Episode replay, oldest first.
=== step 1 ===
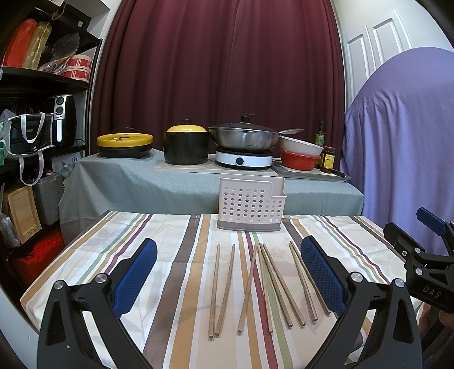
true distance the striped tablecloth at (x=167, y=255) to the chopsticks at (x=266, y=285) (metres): 0.216
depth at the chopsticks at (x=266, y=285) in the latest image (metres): 0.287
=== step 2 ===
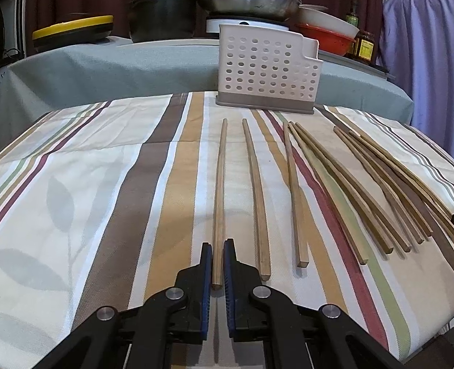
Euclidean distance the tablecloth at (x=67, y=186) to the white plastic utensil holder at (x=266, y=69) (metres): 0.333
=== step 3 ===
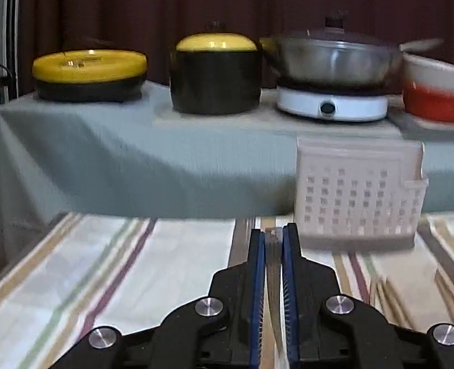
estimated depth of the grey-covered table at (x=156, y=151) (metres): 0.628
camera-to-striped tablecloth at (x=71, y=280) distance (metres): 0.395
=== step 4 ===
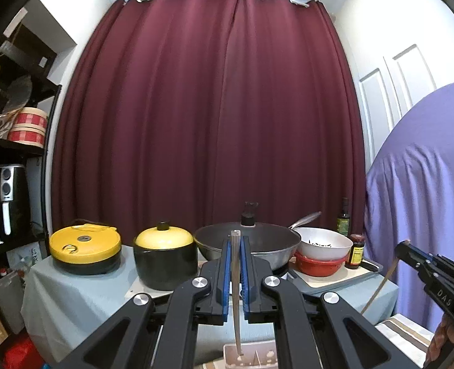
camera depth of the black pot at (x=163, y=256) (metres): 0.483
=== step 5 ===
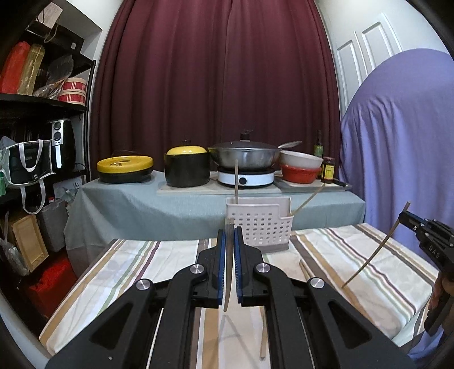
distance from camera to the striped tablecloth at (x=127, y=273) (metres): 0.348
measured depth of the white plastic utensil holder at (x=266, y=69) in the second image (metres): 0.335
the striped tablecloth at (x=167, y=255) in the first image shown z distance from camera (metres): 0.351
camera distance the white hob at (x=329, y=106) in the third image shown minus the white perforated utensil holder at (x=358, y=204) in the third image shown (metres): 0.185
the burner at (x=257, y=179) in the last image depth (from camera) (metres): 0.677
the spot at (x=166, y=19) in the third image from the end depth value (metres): 1.038
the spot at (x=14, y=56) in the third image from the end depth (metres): 0.899
